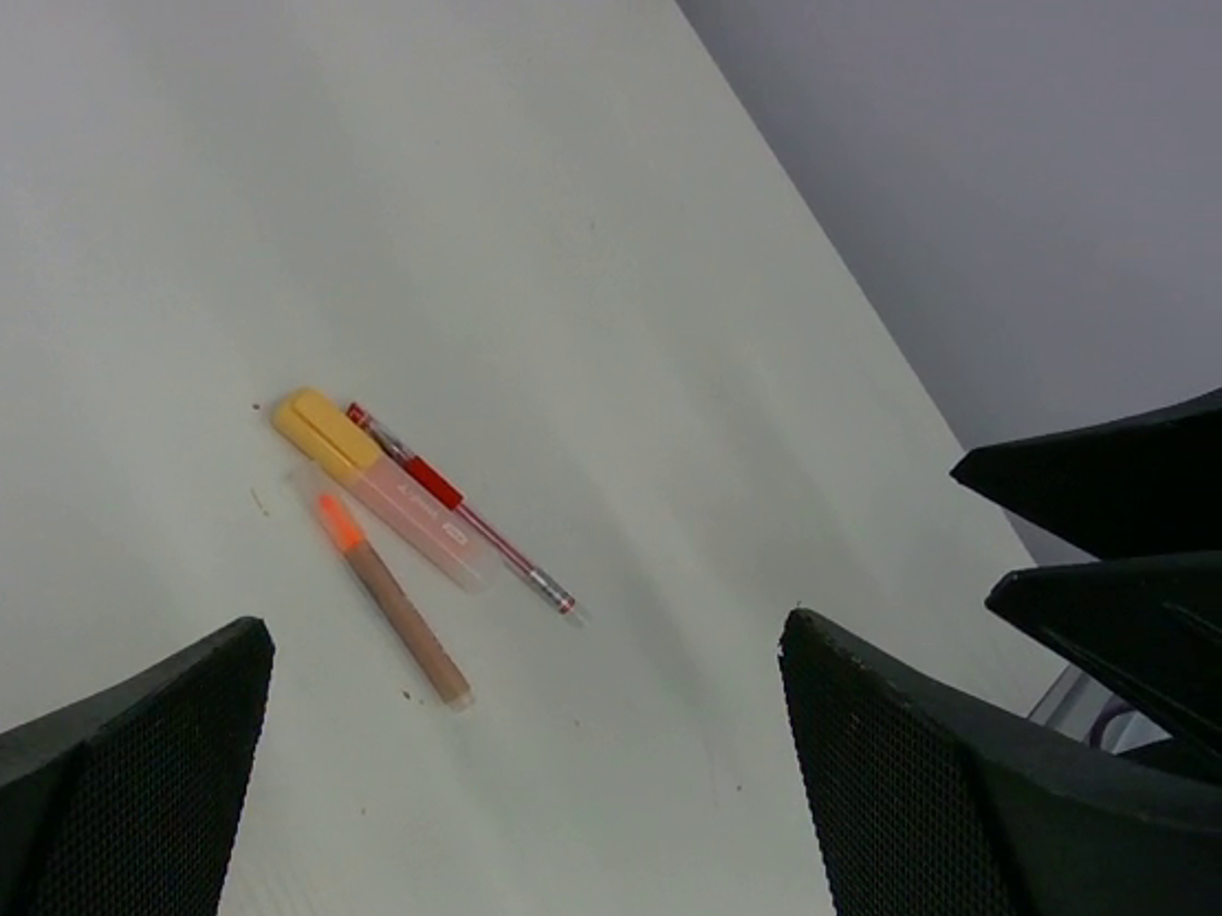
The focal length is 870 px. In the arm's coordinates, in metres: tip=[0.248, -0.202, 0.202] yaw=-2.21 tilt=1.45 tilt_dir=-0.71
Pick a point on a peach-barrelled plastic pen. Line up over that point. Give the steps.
Peach-barrelled plastic pen: at (337, 522)
Going straight down, the gripper lands at: (234, 840)
Error right in the image ≈ 0.019 m
Error up in the image ≈ 0.127 m
Image right, in the arm's axes = (cos(yaw), sin(yaw)) = (cos(-2.21), sin(-2.21)) = (-0.597, -0.803)
Image up, in the arm's axes = (-sin(yaw), cos(yaw)) = (0.803, -0.597)
Move = error right × image right + error up × image up = 0.019 × (-0.597, -0.803) + 0.127 × (0.803, -0.597) = (0.091, -0.091) m
New position = tip + move = (0.248, -0.202) + (0.091, -0.091) = (0.339, -0.293) m
Length of the move = √(0.091² + (-0.091)²) = 0.129 m
Lined up already (within 0.02 m)? 0.129 ≥ 0.02, so no
